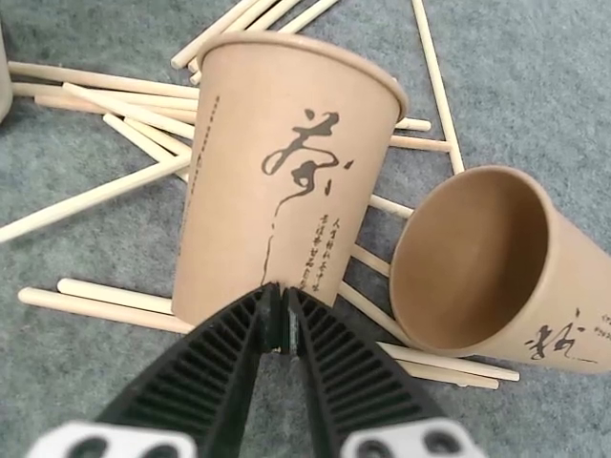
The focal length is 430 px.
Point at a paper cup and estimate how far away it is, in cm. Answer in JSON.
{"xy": [298, 114], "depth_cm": 12.4}
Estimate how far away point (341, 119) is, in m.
0.127
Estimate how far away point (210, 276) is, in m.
0.137
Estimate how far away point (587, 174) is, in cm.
25.6
